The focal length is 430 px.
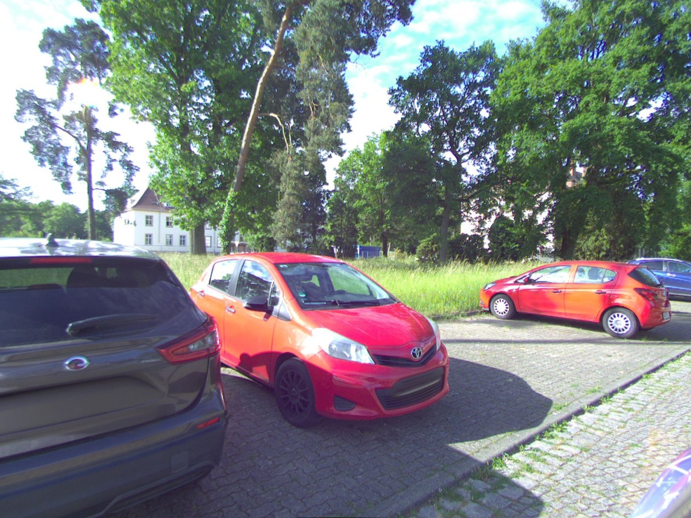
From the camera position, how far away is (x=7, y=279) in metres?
2.16

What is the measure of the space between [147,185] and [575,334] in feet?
95.9

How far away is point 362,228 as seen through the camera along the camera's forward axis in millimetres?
58015

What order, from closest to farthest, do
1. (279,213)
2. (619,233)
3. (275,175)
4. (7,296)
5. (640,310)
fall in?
(7,296), (640,310), (279,213), (275,175), (619,233)

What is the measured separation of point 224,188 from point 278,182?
5.82 m

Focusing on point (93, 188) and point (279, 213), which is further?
point (93, 188)

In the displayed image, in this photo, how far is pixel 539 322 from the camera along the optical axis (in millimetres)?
9720

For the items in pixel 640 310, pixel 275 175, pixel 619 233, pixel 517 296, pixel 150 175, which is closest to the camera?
pixel 640 310

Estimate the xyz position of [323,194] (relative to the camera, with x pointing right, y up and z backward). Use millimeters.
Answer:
(-2955, 8364, -58090)

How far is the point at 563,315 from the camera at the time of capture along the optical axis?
9615mm

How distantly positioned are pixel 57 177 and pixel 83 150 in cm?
352

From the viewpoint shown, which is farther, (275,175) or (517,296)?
(275,175)

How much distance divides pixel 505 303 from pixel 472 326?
1.97 meters

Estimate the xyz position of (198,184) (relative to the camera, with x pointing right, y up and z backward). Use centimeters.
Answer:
(-1124, 547, -3243)

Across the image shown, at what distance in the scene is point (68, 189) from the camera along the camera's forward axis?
129 feet

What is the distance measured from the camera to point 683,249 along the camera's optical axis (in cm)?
6796

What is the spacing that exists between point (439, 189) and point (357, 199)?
3209cm

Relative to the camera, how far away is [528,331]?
866 centimetres

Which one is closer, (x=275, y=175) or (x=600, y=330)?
(x=600, y=330)

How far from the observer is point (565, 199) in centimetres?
3561

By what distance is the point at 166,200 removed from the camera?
3030cm

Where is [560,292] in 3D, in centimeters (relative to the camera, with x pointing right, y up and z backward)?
(473, -71, -951)

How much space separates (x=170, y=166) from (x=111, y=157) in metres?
17.4
